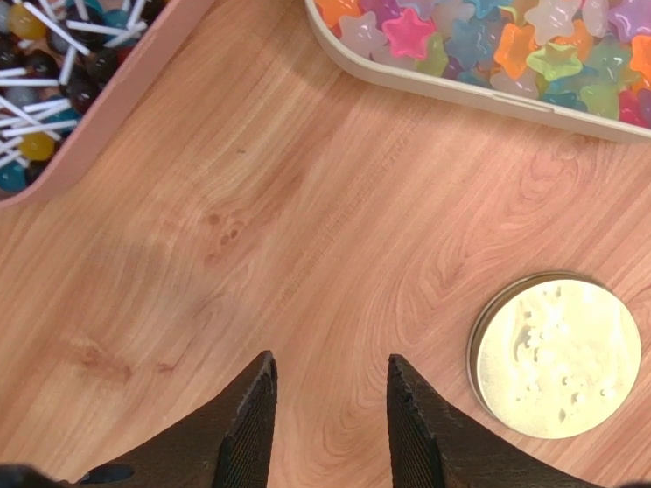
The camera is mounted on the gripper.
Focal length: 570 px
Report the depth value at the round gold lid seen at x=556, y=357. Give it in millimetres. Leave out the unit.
276
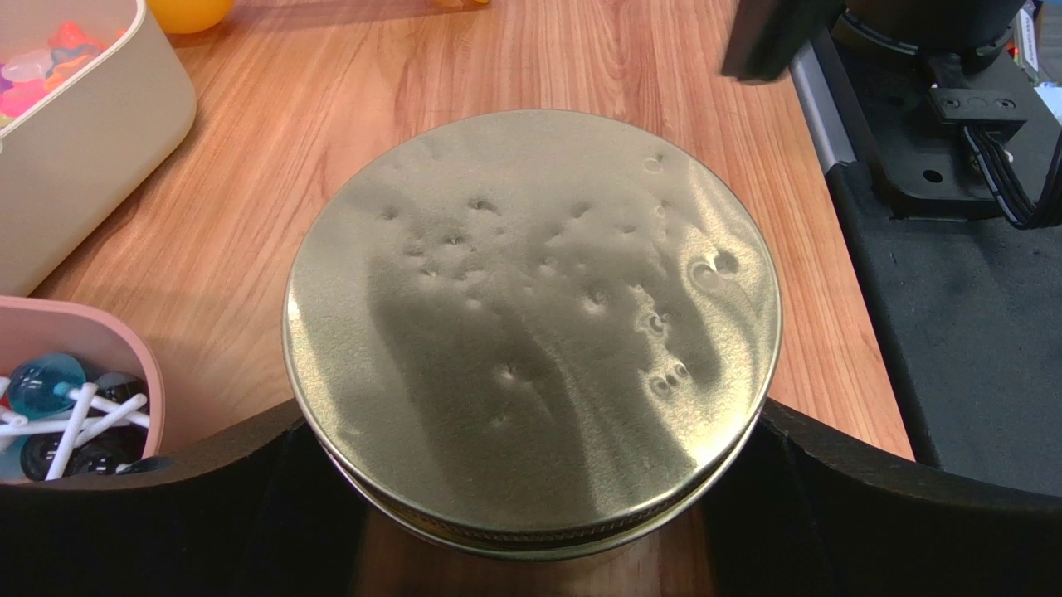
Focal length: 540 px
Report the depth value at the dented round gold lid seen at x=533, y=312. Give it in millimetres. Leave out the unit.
82
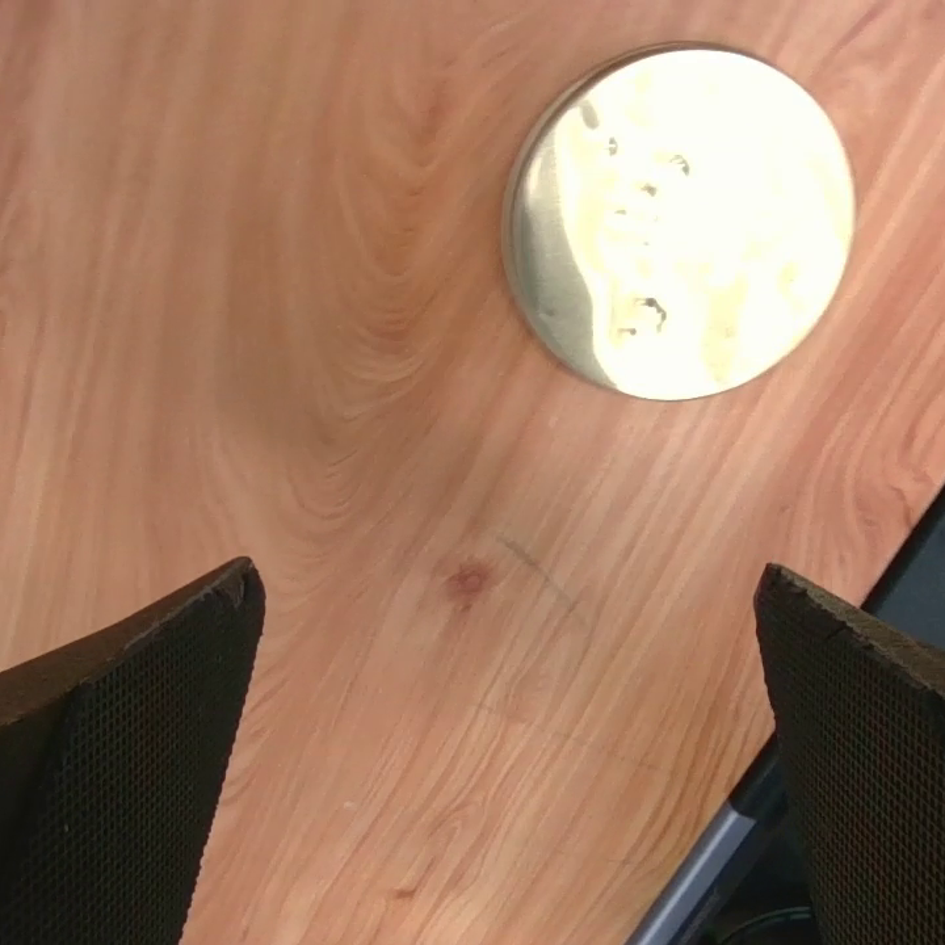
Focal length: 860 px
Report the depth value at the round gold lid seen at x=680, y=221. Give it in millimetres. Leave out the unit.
201
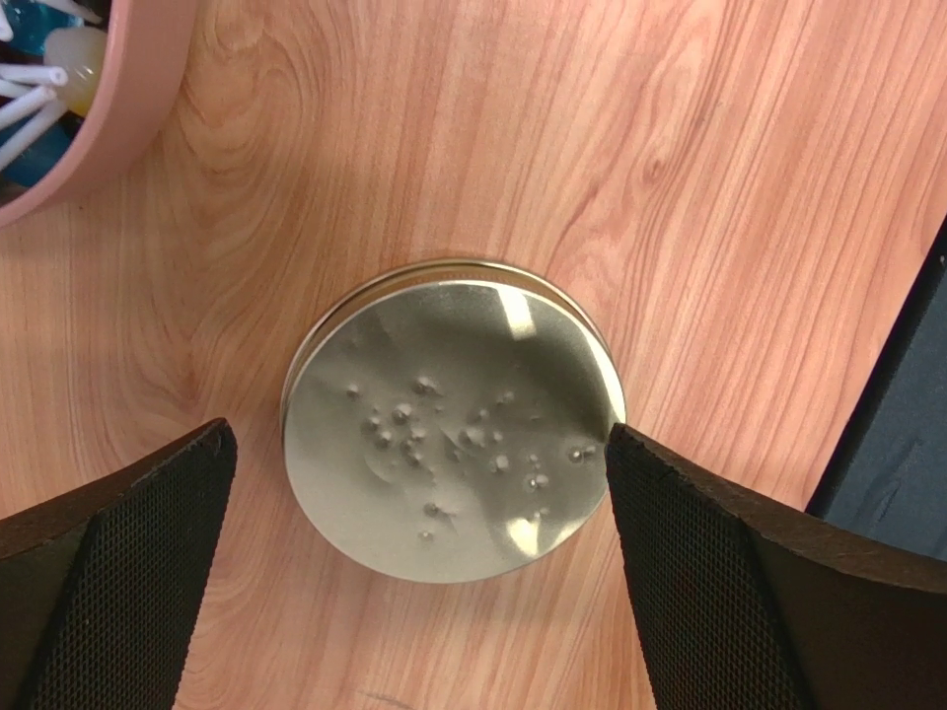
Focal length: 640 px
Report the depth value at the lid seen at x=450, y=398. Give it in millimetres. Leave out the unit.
147
